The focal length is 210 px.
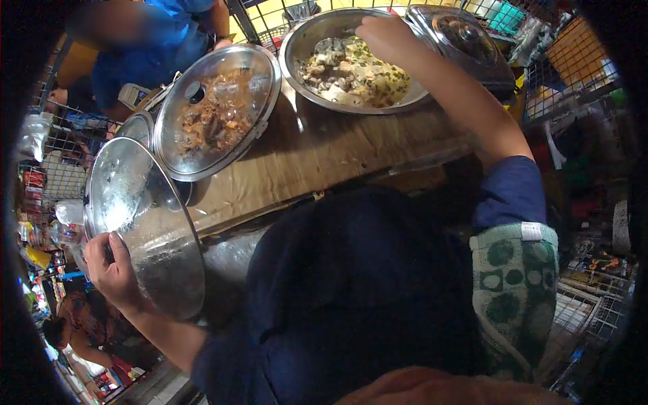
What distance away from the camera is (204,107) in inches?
14.63

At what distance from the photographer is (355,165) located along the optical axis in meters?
0.40

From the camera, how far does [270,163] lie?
419 mm

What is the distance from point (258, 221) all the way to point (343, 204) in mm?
931

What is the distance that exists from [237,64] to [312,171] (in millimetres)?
335

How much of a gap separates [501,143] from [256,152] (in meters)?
0.45

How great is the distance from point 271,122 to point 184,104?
24.5 centimetres

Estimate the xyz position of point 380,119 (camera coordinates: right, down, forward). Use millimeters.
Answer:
(108, -187, 414)

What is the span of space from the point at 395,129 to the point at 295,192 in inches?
9.89

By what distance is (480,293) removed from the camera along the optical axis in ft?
0.43

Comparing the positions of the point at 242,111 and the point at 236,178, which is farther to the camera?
the point at 236,178

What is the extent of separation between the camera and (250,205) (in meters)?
0.41

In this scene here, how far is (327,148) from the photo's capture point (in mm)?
411

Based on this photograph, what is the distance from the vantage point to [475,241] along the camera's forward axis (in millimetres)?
174

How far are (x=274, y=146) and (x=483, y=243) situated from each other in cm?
41.1

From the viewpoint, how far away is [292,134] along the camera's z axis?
0.42 meters

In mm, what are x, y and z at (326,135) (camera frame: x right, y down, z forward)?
(-8, -147, 416)

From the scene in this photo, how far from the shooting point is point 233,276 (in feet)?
4.78

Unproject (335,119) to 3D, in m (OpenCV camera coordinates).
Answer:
(0.012, -0.185, 0.418)
